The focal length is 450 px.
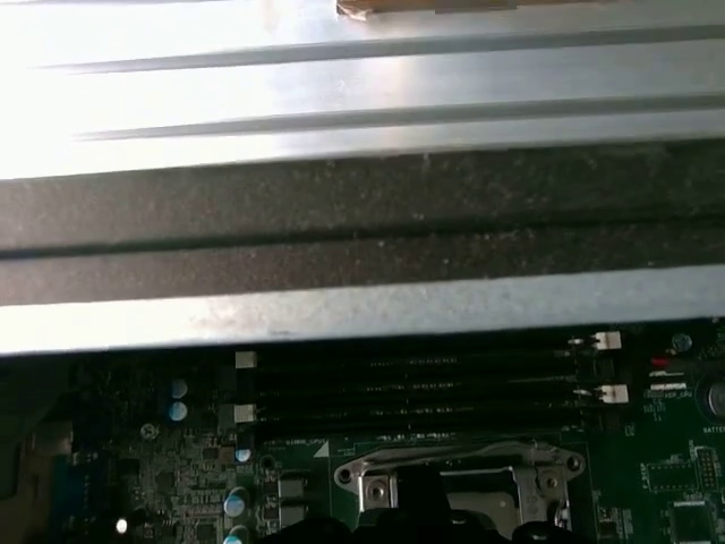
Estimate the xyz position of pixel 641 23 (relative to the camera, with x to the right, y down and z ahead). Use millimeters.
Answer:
(147, -134, 233)

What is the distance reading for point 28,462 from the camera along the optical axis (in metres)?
0.163

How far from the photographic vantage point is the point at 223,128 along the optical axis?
0.760 ft

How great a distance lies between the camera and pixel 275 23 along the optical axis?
239 mm

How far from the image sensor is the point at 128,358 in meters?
0.191

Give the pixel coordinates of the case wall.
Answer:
(363, 215)

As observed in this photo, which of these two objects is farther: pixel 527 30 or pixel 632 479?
pixel 527 30

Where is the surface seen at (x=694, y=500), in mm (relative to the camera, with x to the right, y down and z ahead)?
(136, 91, 181)

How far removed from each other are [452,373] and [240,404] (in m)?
0.087

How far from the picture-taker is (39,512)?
167 millimetres

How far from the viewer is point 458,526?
9.5 centimetres

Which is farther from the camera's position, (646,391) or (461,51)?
(461,51)

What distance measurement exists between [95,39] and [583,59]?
26.1cm

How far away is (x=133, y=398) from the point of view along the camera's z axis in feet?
0.626

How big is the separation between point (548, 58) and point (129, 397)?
26.2 centimetres

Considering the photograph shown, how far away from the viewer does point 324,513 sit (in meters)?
0.182

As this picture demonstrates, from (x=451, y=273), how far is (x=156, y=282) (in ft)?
0.099
